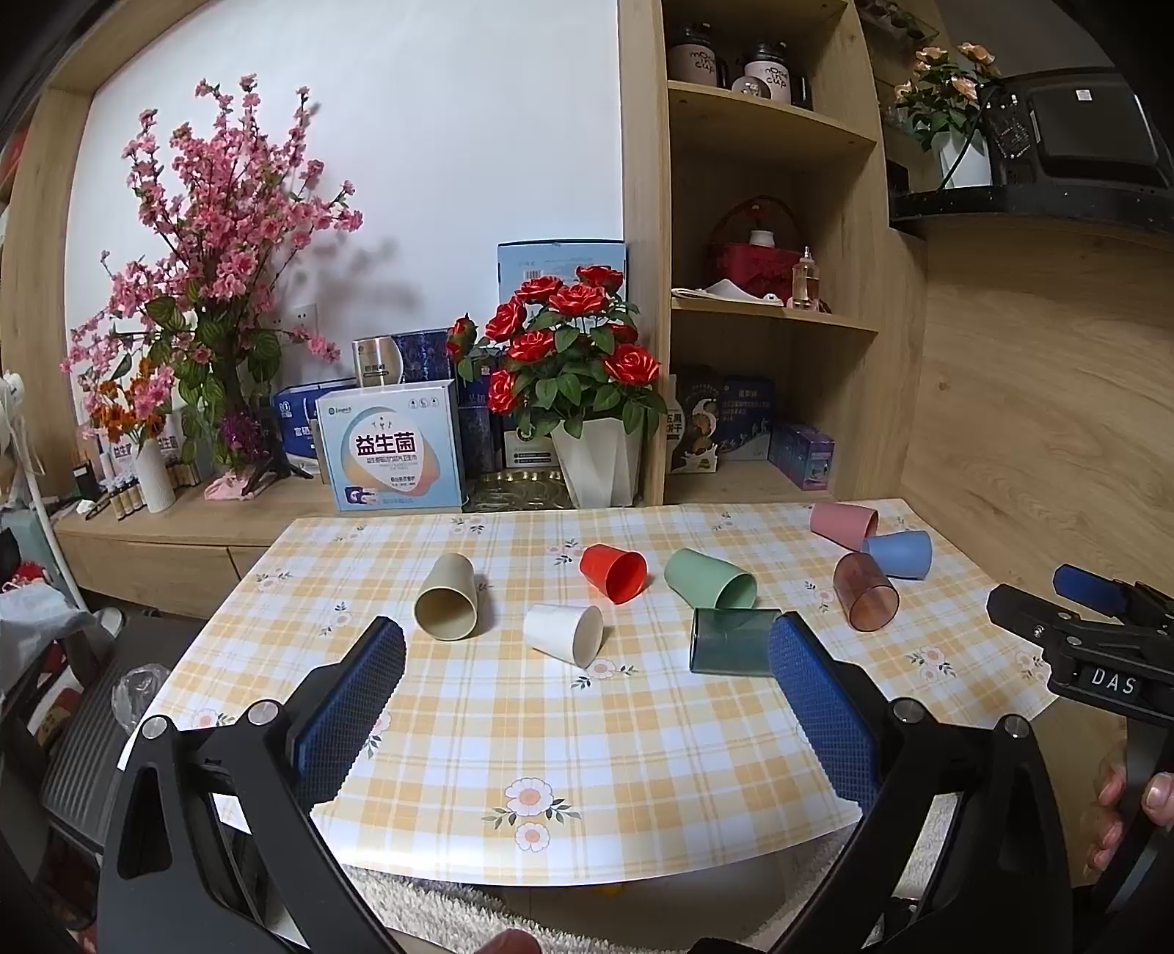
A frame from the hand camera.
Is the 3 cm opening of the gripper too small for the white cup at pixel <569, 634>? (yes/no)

Yes.

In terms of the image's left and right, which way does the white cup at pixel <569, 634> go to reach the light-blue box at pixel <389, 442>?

left

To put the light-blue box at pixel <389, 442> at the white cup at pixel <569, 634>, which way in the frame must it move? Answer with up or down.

down

